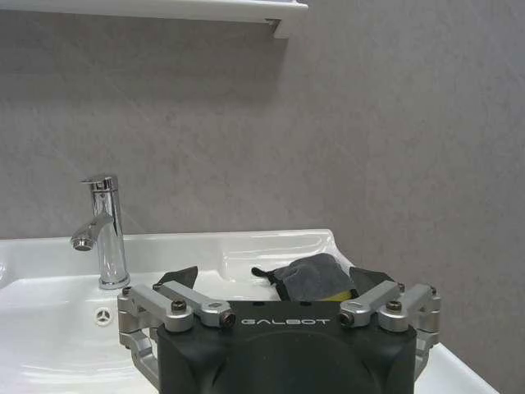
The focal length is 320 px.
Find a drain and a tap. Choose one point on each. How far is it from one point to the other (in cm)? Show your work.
Drain: pixel (102, 315), depth ~ 49.2 cm
Tap: pixel (104, 194), depth ~ 49.9 cm
Offset across the image ~ 18.7 cm
Depth offset = 49.9 - 49.2 = 0.7 cm
Distance = sqrt(offset across the image**2 + depth offset**2) = sqrt(18.7**2 + 0.7**2) = 18.7 cm
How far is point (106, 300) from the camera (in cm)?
49.9
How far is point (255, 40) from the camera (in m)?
0.578
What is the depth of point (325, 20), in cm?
58.9
